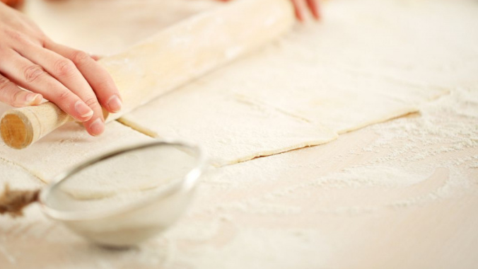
Check the length of the sieve rim. -> 10.5 centimetres.
What gripper opening do I need for the rolling pin? -> 4.9 centimetres.
Tell me the distance from the camera to the rolling pin. -> 73.0 centimetres.
dist the rolling pin @ (169, 58) to the sieve rim @ (136, 204)? -> 22.9 centimetres.
